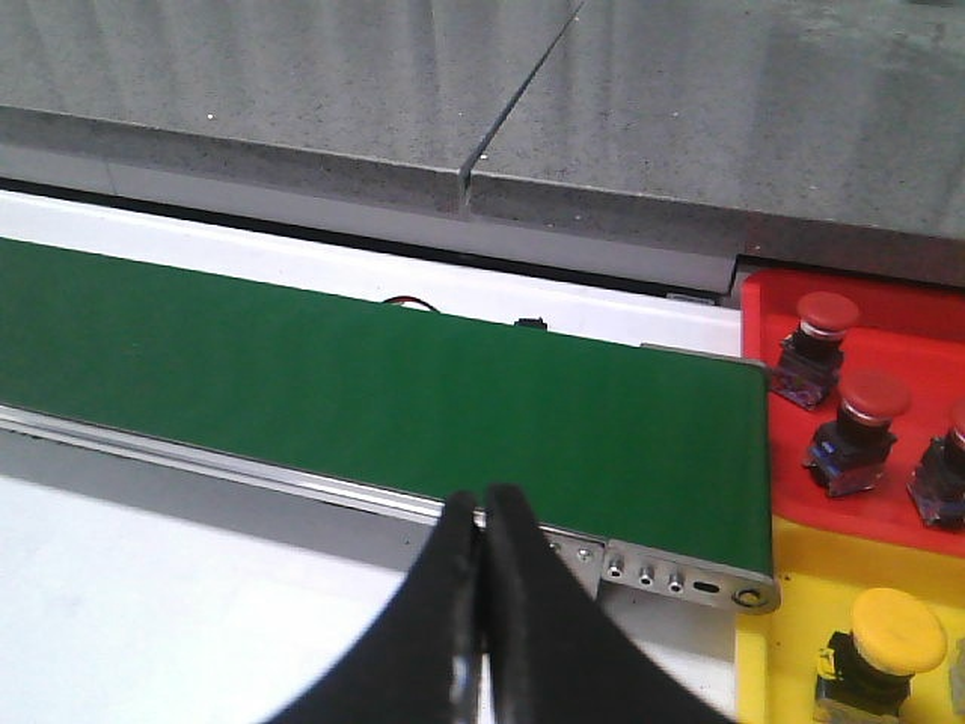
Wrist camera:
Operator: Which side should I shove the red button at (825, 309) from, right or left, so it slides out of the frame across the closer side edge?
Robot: Left
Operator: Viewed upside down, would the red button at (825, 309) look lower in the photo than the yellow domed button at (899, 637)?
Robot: Yes
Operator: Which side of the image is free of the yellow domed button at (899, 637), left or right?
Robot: Left
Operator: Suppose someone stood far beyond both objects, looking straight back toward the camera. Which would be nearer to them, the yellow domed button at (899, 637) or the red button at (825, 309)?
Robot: The red button
